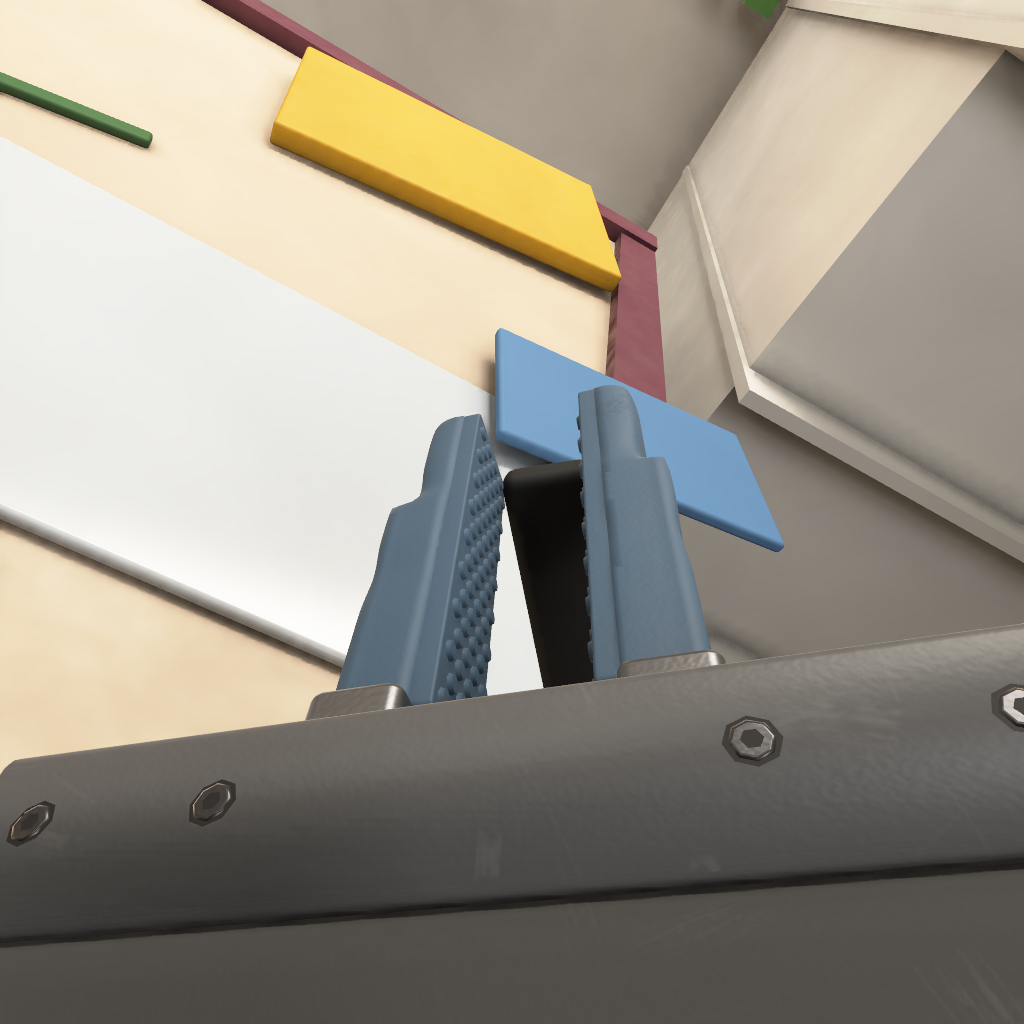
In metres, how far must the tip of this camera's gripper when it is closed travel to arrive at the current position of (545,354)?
0.493

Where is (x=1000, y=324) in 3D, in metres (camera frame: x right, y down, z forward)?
(0.563, -0.216, 0.835)

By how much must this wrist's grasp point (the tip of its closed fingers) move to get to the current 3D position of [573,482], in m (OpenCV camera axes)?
(0.007, 0.009, -0.002)

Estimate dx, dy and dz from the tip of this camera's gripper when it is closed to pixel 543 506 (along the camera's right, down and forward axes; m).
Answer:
(0.001, 0.014, 0.001)

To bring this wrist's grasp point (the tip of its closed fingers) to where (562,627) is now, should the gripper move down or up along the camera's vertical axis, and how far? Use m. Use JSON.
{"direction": "down", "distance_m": 0.041}

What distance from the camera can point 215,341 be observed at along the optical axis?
1.517 feet

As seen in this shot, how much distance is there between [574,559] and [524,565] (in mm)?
11

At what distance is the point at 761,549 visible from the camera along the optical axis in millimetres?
1068

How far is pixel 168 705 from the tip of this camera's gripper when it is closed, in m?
0.223

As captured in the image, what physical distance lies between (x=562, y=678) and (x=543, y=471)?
0.050 meters

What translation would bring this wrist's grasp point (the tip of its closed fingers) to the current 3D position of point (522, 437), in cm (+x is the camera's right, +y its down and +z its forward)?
(0.2, -3.8, 36.1)

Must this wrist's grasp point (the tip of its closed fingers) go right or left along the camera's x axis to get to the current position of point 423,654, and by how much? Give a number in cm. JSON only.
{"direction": "left", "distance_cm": 1.8}

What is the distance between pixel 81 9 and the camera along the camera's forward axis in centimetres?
76.6

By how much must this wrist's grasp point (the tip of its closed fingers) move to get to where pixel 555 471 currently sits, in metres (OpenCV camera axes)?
(0.003, 0.006, -0.001)

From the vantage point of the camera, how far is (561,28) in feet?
6.209

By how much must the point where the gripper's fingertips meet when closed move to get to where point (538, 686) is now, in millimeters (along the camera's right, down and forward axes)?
(8, 107, 230)

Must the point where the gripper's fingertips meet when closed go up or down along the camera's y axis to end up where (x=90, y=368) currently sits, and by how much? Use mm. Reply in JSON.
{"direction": "up", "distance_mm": 63}

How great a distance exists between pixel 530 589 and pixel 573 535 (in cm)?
1.6

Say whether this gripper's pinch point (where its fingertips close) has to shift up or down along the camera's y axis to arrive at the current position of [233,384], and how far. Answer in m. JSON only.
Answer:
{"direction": "up", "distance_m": 0.063}

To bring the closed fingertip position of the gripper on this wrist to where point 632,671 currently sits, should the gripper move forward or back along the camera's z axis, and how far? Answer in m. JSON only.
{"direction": "back", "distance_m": 0.070}
